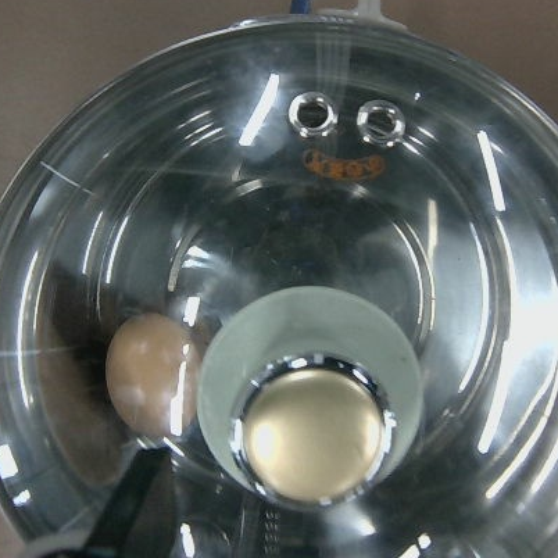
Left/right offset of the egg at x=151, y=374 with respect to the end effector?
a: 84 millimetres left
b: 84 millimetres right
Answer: a: 84 millimetres left
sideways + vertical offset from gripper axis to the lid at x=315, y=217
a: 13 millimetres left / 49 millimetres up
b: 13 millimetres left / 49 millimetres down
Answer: a: 13 millimetres left / 49 millimetres up
